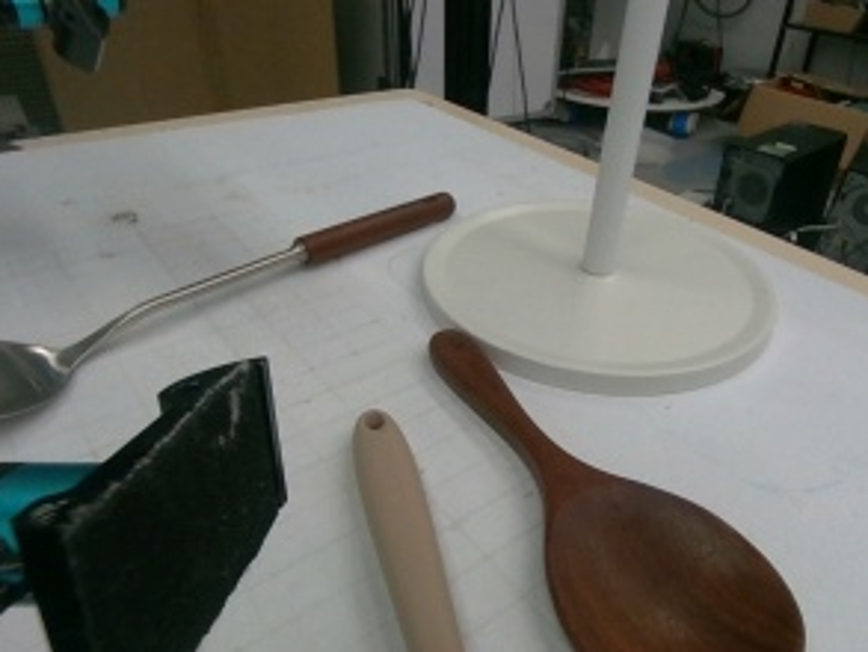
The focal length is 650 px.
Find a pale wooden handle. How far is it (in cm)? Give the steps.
Position in the image: (395, 502)
Opposite edges: (383, 570), (440, 555)
Span in pixels = √((440 − 383)² + (570 − 555)²) = 59 px
True span ≈ 1.9 cm
Distance from the camera = focal length × true span ÷ span in pixels = 650 × 1.9 ÷ 59 = 20.9 cm
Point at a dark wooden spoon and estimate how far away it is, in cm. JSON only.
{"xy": [673, 600], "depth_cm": 20.2}
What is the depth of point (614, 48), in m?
2.885
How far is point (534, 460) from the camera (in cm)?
25.3
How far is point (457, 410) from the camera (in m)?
0.293
